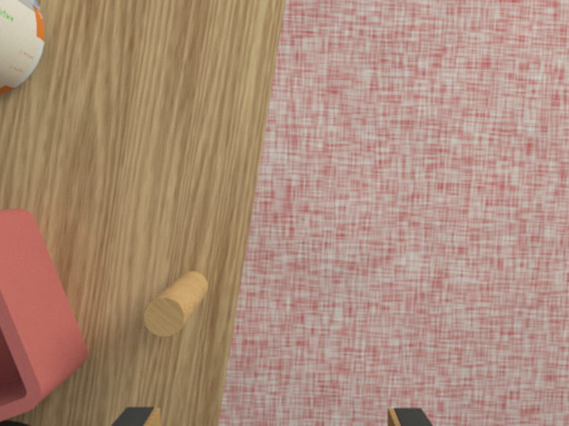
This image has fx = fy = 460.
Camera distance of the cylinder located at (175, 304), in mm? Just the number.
211
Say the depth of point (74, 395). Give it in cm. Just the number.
28.0
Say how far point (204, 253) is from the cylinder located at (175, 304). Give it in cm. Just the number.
6.6
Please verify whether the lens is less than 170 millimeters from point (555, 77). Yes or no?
No
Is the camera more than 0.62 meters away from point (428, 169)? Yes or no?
No
